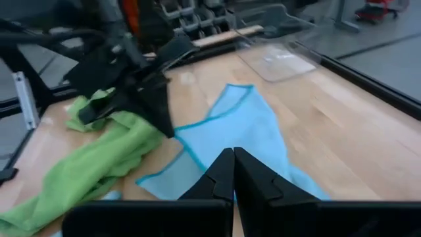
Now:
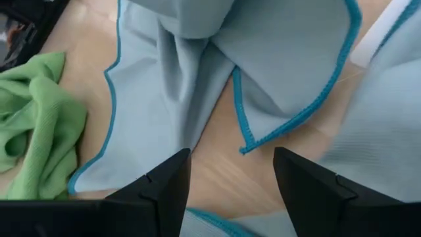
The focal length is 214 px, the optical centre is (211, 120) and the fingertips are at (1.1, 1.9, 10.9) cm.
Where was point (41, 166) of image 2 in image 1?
[124, 155]
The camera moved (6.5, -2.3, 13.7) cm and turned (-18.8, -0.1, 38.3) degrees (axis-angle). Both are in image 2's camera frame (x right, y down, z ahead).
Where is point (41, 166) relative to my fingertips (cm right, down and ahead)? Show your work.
Same point in image 1: (124, 155)
Lens distortion: small
Corrected for the turn = (124, 155) rotated by (18.8, 0.1, -38.3) degrees = (144, 134)
Shift in x = 144 − 41 = 103 px
Pixels from centre = 144 − 211 = -67 px
Depth = (focal length × move right − pixels from centre × move ahead) ÷ shift = (214 × 6.5 − (-67) × 13.7) ÷ 103 = (1391 − (-917.9)) ÷ 103 = 2308.9 ÷ 103 = 22.4 cm
Right of the camera ≈ -18.0 cm
Down from the camera ≈ 4.9 cm
Offset = (right, down, depth) − fingertips = (-18.0, 4.9, 22.4) − (1.1, 1.9, 10.9) = (-19.1, 3.0, 11.5) cm
Between the fingers? no
